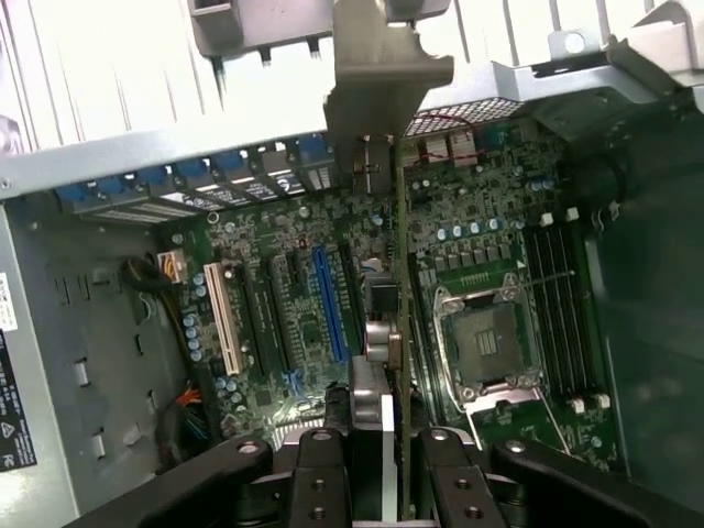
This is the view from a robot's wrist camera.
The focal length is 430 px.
For the spot at (424,198) and the spot at (111,139), whose distance to the camera is larger?
spot at (424,198)
What's the distance from my viewpoint to the spot at (144,64), in inches? Roughly is fine.
14
Calculate the distance from the spot at (508,78) to the spot at (221,438). (in inches) Roughly is fine.
12
I'm wondering how far the spot at (374,239) is from the spot at (144,64). (in inches) Roughly is fine.
9
The spot at (221,438) is how far from the camera, in inches? Roughly is fine.
13
Find the distance between the spot at (374,239) and the camera. (in inches) Roughly is fine.
13
